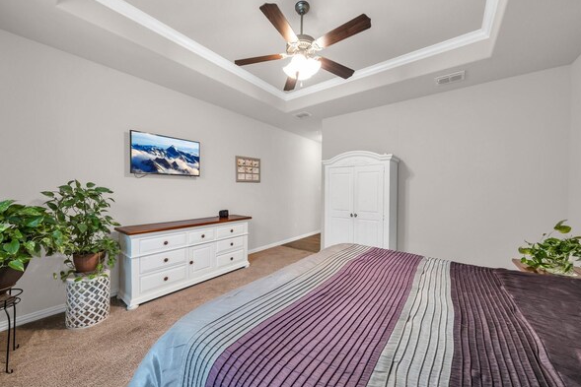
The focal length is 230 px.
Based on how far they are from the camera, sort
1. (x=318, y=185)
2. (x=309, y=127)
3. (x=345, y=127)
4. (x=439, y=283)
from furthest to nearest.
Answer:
(x=318, y=185)
(x=309, y=127)
(x=345, y=127)
(x=439, y=283)

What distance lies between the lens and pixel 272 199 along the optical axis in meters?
4.87

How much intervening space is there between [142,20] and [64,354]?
2.89 meters

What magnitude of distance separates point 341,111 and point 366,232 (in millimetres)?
2066

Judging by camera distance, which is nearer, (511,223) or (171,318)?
(171,318)

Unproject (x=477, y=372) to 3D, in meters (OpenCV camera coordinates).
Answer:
(0.53, 0.51, 0.69)

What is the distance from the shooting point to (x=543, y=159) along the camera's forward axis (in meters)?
2.73

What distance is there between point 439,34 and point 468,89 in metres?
1.01

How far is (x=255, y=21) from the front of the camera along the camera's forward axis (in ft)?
7.39

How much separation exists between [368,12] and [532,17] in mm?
1242

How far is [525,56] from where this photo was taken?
7.96 feet

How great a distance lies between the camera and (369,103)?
12.0 ft

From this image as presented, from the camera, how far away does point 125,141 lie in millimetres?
2690

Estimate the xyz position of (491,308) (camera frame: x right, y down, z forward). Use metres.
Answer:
(0.91, 0.52, 1.09)

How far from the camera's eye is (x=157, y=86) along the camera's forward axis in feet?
9.73

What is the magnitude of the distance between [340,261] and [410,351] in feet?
3.07

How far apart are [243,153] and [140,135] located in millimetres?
1712

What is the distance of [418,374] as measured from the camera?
0.68 metres

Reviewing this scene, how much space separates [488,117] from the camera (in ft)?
9.81

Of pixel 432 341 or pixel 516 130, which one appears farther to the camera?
pixel 516 130

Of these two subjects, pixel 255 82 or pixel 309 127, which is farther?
pixel 309 127

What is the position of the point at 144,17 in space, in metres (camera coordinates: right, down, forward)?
(-1.38, -1.67, 2.16)

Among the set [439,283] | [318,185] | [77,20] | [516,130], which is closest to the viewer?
[439,283]
